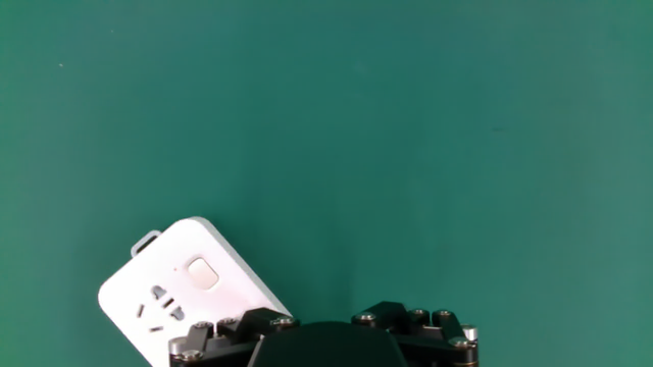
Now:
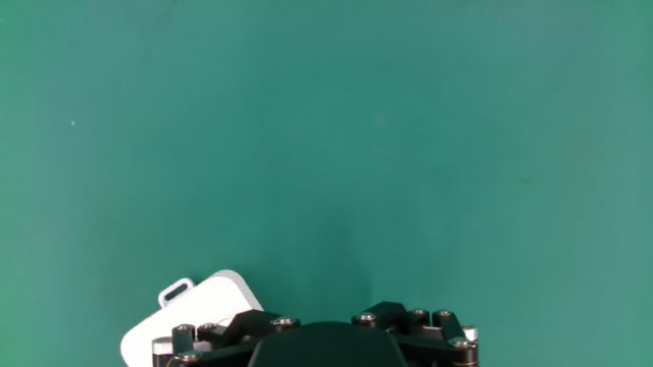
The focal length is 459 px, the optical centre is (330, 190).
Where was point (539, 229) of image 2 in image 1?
[493, 181]
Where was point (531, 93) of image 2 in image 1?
[484, 53]
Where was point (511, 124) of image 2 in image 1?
[466, 82]
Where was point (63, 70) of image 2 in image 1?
[38, 34]
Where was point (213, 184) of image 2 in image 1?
[184, 141]
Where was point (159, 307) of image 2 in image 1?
[131, 257]
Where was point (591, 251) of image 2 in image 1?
[542, 200]
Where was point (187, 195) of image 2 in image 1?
[158, 152]
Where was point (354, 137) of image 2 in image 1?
[318, 95]
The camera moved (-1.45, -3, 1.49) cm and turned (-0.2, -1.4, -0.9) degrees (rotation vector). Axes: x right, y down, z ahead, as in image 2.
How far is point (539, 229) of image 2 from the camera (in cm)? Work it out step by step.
In image 1: (493, 181)
Lens distortion: small
Without the rotation = (493, 181) rotated by (0.2, 1.4, 0.9) degrees = (506, 182)
Shift in y = 182 - 229 = -47 px
Pixels from centre = 182 - 190 = -8 px
Depth = (focal length * move down - pixels from centre * move ahead) / shift = (459 * (-3) - (-8) * 1.49) / (-47) = (-1377 - (-11.92)) / (-47) = -1365.08 / (-47) = 29.0 cm
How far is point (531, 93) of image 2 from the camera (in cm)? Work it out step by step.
In image 1: (484, 53)
Lens distortion: small
Without the rotation = (484, 53) rotated by (0.2, 1.4, 0.9) degrees = (499, 53)
Shift in y = 53 - 93 = -40 px
Pixels from centre = 53 - 190 = -137 px
Depth = (focal length * move down - pixels from centre * move ahead) / shift = (459 * (-3) - (-137) * 1.49) / (-40) = (-1377 - (-204.13)) / (-40) = -1172.87 / (-40) = 29.3 cm
